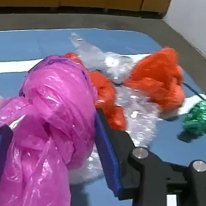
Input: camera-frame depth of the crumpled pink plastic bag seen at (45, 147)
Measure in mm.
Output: I'd say 92 millimetres.
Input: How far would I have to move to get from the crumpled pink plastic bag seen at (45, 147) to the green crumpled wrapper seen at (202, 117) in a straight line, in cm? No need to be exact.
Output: Looks like 27 centimetres.
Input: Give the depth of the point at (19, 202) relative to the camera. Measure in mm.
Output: 81 millimetres.
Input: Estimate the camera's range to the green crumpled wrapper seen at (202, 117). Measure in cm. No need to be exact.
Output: I'd say 29 centimetres.
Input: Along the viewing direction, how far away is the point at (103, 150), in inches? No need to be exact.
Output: It's roughly 4 inches from the lens.
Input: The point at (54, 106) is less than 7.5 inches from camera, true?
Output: Yep.
